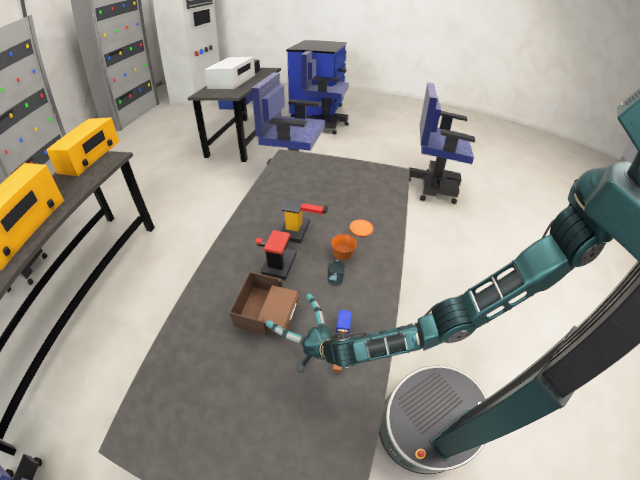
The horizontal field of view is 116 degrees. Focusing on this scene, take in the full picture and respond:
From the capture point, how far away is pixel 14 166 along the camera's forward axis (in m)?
2.37

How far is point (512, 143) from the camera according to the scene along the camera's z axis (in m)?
3.77

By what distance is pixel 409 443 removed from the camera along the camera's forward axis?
1.14 meters

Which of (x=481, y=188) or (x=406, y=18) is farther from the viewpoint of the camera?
(x=406, y=18)

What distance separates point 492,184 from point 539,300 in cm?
147.9

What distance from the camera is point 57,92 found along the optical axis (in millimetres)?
3225

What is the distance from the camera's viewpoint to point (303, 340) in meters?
0.82

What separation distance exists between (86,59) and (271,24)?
2973 mm

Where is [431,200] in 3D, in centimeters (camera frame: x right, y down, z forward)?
(100.9, -35.7, 273.6)

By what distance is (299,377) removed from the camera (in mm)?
918

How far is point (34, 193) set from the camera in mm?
1312

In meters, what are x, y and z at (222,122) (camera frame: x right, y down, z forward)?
(-1.296, -1.561, 3.884)

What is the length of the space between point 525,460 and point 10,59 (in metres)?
5.56

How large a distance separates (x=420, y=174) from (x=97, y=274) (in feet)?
9.26

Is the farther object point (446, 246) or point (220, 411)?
point (446, 246)

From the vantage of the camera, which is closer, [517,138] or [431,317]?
[431,317]

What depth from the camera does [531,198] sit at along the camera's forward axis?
9.341ft

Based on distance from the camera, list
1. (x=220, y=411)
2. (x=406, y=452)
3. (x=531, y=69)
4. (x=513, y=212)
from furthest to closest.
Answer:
(x=531, y=69) > (x=513, y=212) > (x=406, y=452) > (x=220, y=411)

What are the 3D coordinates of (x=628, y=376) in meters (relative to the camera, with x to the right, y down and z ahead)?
(2.298, 1.017, 1.396)

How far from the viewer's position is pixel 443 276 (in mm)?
2120

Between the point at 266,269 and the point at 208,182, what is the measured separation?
201.5 cm

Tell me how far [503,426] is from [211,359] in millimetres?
937

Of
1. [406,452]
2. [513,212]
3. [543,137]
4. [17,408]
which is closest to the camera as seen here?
[406,452]
